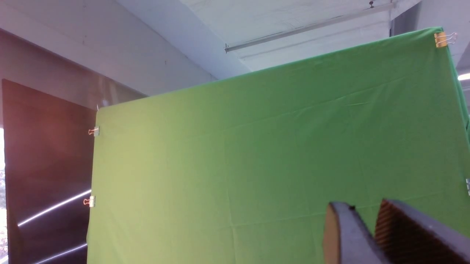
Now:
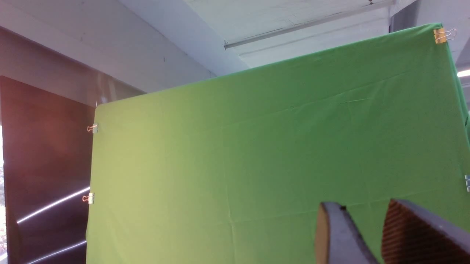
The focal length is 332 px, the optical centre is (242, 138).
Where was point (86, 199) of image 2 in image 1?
[87, 202]
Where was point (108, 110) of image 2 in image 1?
[109, 113]
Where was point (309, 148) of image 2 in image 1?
[310, 152]
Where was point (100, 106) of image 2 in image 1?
[101, 109]
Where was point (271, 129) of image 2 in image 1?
[272, 132]
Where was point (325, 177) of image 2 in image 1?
[326, 181]
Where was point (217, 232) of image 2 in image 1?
[218, 235]
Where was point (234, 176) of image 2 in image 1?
[235, 179]
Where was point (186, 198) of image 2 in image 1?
[187, 201]
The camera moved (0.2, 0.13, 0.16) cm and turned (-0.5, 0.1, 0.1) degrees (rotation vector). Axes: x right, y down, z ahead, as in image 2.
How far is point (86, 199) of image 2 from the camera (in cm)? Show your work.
Same point in image 1: (87, 202)
Lens distortion: small
With the camera's turn undone = (87, 202) rotated by (0.5, -0.1, -0.1) degrees = (87, 199)
Disparity in x = 87 - 86 = 1 px, too small to triangulate
Depth ~ 103.6 cm
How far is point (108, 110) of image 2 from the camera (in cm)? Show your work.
Same point in image 1: (109, 113)
Lens distortion: small
With the camera's turn undone = (109, 113) rotated by (0.5, -0.1, -0.1) degrees = (108, 110)
Disparity in x = 108 - 108 = 0 px, too small to triangulate
Depth ~ 106.4 cm
